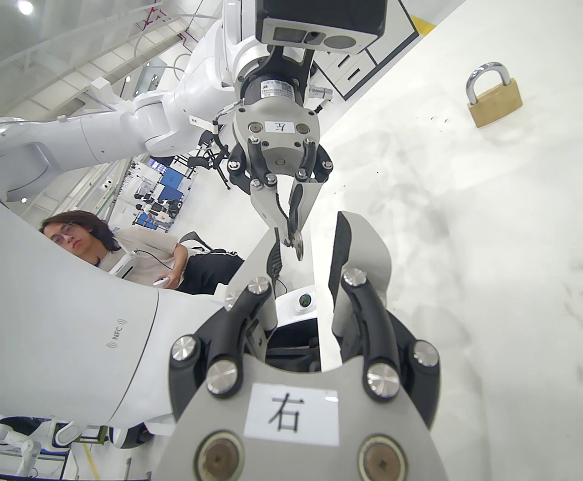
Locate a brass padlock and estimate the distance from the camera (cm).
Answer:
(494, 97), 20.0 cm

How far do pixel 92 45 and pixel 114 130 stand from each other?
5794 mm

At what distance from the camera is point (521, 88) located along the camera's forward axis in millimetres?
203

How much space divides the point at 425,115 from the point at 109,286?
0.529 meters

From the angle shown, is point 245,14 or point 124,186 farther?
point 124,186

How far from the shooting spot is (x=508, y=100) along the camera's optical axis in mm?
197

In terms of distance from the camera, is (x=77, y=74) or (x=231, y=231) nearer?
(x=231, y=231)

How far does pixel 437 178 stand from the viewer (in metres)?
0.239

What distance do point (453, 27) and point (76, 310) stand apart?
698 mm

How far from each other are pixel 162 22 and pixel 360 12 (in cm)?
676.5

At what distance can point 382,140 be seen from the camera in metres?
0.340

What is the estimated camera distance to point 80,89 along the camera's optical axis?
11.778ft

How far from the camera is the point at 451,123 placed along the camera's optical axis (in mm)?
256

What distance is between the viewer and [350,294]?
3.16 inches

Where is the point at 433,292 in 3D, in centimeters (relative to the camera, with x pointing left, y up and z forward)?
(-13.0, -5.8, 19.4)

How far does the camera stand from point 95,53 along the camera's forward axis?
3.848 meters

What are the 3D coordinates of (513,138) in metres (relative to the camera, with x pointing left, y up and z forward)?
(-0.213, 0.086, 0.193)

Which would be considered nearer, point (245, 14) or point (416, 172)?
point (245, 14)
